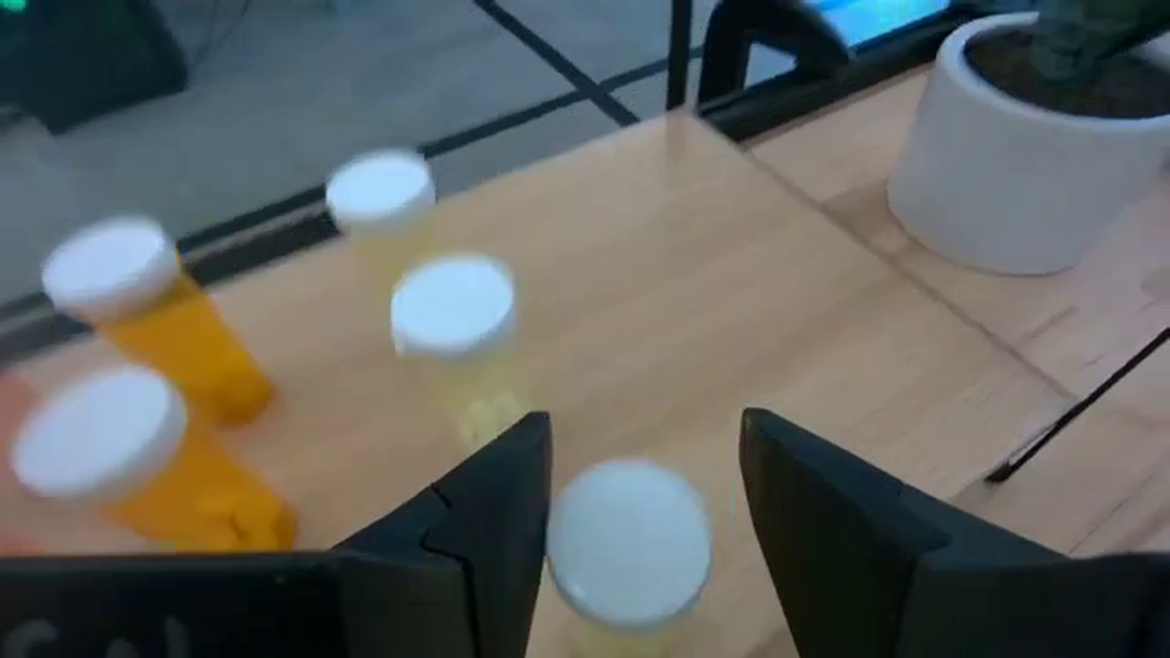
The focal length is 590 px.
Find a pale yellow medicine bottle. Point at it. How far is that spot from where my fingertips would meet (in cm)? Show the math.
Where the fingertips would meet: at (645, 438), depth: about 11.0 cm
Pale yellow medicine bottle: at (452, 302), depth: about 12.4 cm
Ahead = object depth - fingertip depth = 12.4 - 11.0 = 1.4 cm
Right of the fingertips: about -3.9 cm
Down from the fingertips: about -2.6 cm
Total distance = sqrt(ahead^2 + right^2 + down^2) = sqrt(1.4^2 + (-3.9)^2 + (-2.6)^2) = 4.9 cm
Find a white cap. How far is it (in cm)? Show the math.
Location: (627, 518)
Opposite edges: (549, 544), (712, 544)
Size in the image = 712 - 549 = 163 px
Real size: about 2.5 cm
Depth = focal length * real size / size in the image = 590 * 2.5 / 163 = 9.0 cm
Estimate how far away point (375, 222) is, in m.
0.146
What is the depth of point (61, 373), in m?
0.195
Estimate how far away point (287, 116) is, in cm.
191.7
